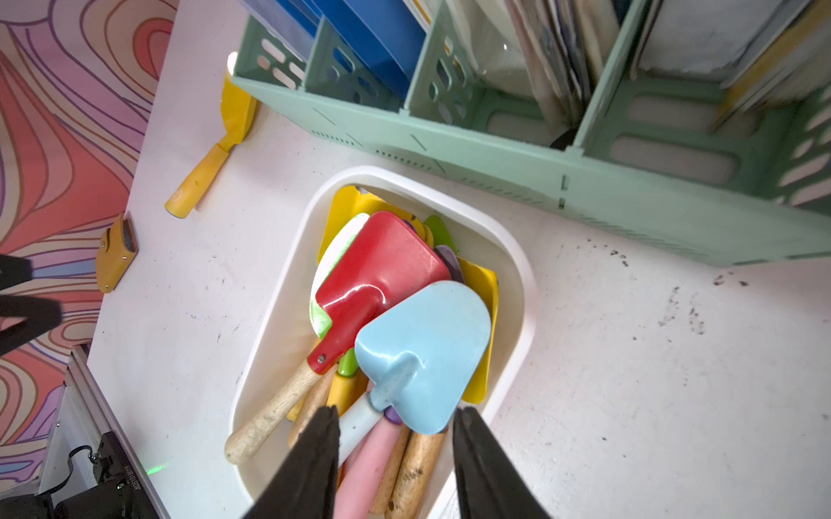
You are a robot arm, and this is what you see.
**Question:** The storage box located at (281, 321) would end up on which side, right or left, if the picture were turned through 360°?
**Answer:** left

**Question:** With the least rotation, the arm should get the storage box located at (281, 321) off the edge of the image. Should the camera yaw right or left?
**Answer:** right

